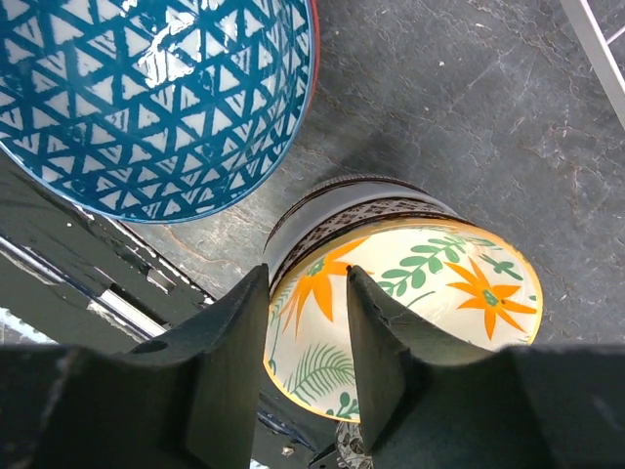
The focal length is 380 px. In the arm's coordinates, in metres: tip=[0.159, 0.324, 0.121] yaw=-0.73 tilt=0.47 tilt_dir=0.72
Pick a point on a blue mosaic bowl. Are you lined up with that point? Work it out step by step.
Blue mosaic bowl: pixel (152, 111)
Going straight down, the gripper lands at: (298, 192)
Offset right in the picture ≈ -0.065 m
Offset up in the picture ≈ 0.058 m
Picture right, in the arm's axes = (cos(yaw), sin(yaw)) = (cos(-0.73), sin(-0.73)) = (0.745, -0.667)
Picture up, in the arm's axes = (-sin(yaw), cos(yaw)) = (0.667, 0.745)
Move = offset right × picture right + offset up × picture up = -0.065 × (0.745, -0.667) + 0.058 × (0.667, 0.745) = (-0.010, 0.087) m
New position = tip + move = (0.159, 0.324) + (-0.010, 0.087) = (0.149, 0.411) m
Distance to move = √((-0.010)² + 0.087²) = 0.088 m
Lined up (within 0.02 m)? 0.088 ≥ 0.02, so no
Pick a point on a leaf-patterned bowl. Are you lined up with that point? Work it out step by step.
Leaf-patterned bowl: pixel (450, 271)
Going straight down, the gripper lands at: (298, 192)
Offset right in the picture ≈ 0.072 m
Offset up in the picture ≈ -0.016 m
Picture right, in the arm's axes = (cos(yaw), sin(yaw)) = (cos(-0.73), sin(-0.73)) = (0.745, -0.667)
Picture up, in the arm's axes = (-sin(yaw), cos(yaw)) = (0.667, 0.745)
Move = offset right × picture right + offset up × picture up = 0.072 × (0.745, -0.667) + (-0.016) × (0.667, 0.745) = (0.043, -0.060) m
New position = tip + move = (0.159, 0.324) + (0.043, -0.060) = (0.202, 0.264) m
Distance to move = √(0.043² + (-0.060)²) = 0.074 m
Lined up (within 0.02 m)? 0.074 ≥ 0.02, so no
